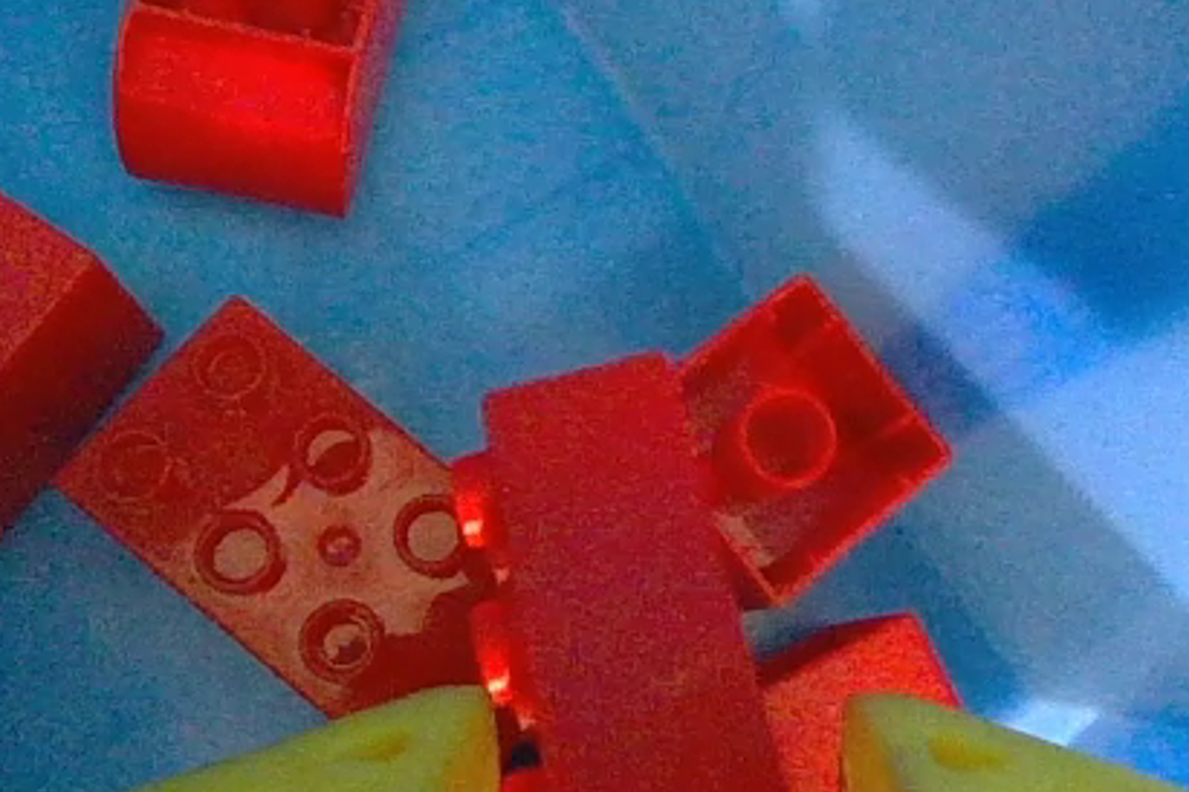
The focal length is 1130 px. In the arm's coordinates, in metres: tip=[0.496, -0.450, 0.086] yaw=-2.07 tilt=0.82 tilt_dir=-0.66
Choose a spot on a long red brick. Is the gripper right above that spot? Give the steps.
Long red brick: at (608, 573)
Going straight down, the gripper lands at: (666, 752)
Error right in the image ≈ -0.005 m
Error up in the image ≈ 0.014 m
Image right, in the arm's axes = (cos(yaw), sin(yaw)) = (cos(-2.07), sin(-2.07)) = (-0.479, -0.878)
Image up, in the arm's axes = (-sin(yaw), cos(yaw)) = (0.878, -0.479)
Move = error right * image right + error up * image up = -0.005 * (-0.479, -0.878) + 0.014 * (0.878, -0.479) = (0.015, -0.002) m
Goal = tip + move = (0.496, -0.450) + (0.015, -0.002) = (0.511, -0.452) m
Distance to move = sqrt(0.015^2 + (-0.002)^2) = 0.015 m
Lined up (within 0.02 m)? 0.015 < 0.02, so yes
